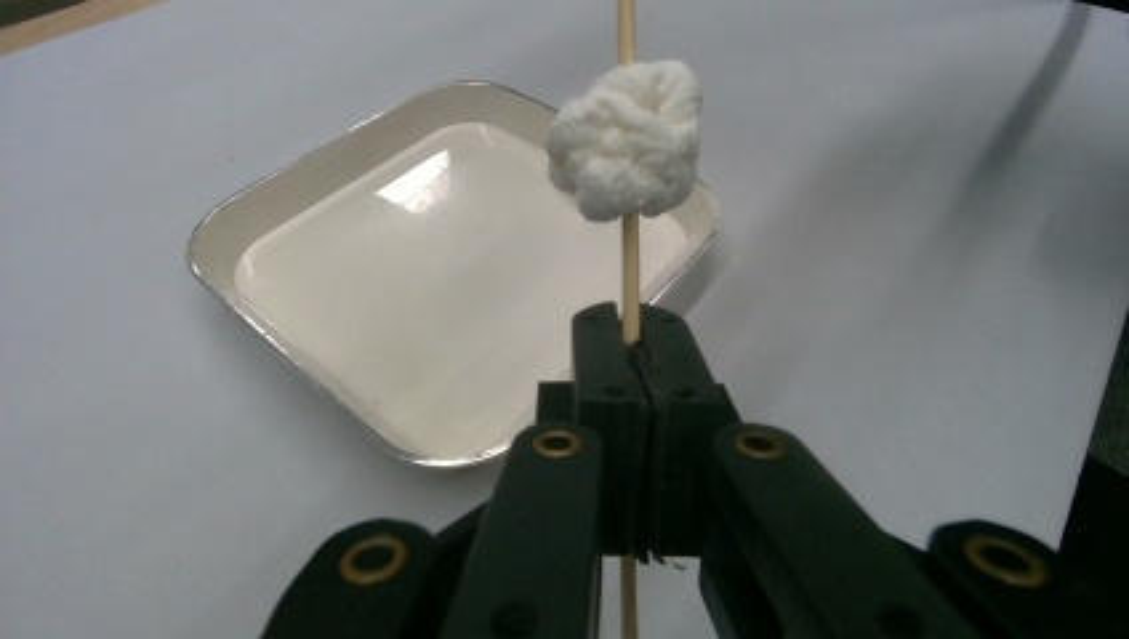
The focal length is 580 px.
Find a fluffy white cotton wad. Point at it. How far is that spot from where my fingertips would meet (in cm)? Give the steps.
Where the fingertips would meet: pixel (617, 352), depth ≈ 11.2 cm
Fluffy white cotton wad: pixel (621, 147), depth ≈ 9.0 cm
Ahead = object depth - fingertip depth = 9.0 - 11.2 = -2.2 cm
Right of the fingertips ≈ -0.1 cm
Down from the fingertips ≈ -3.3 cm
Straight-line distance = sqrt(ahead^2 + right^2 + down^2) = sqrt((-2.2)^2 + (-0.1)^2 + (-3.3)^2) = 4.0 cm
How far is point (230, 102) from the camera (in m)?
0.285
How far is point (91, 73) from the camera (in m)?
0.301
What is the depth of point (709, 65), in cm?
31.2
